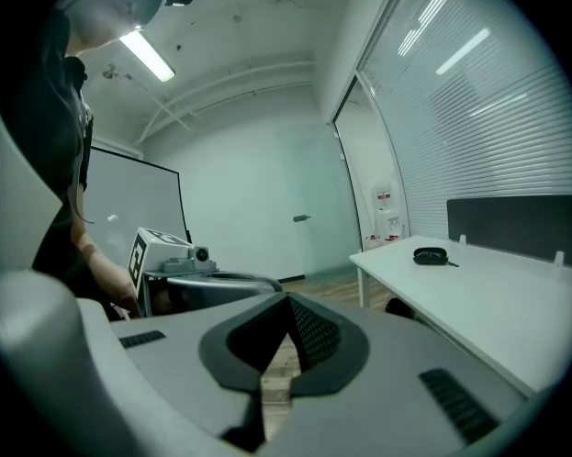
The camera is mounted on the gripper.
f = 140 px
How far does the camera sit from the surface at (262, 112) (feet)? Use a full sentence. The surface at (262, 112) lies at roughly 6 feet from the camera.
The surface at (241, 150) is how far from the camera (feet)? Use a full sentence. The camera depth at the surface at (241, 150) is 6 feet.
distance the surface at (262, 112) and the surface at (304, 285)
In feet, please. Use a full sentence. As the crow flies, the surface at (262, 112) to the surface at (304, 285) is 9 feet.
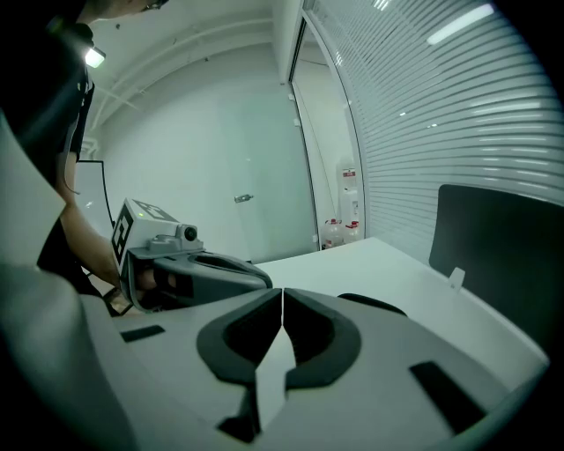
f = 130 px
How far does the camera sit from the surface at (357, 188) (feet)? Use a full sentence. The surface at (357, 188) lies at roughly 2 feet from the camera.
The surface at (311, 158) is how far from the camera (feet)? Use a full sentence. The camera depth at the surface at (311, 158) is 5 feet.
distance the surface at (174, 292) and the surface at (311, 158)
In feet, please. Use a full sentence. As the crow flies, the surface at (174, 292) to the surface at (311, 158) is 5 feet.
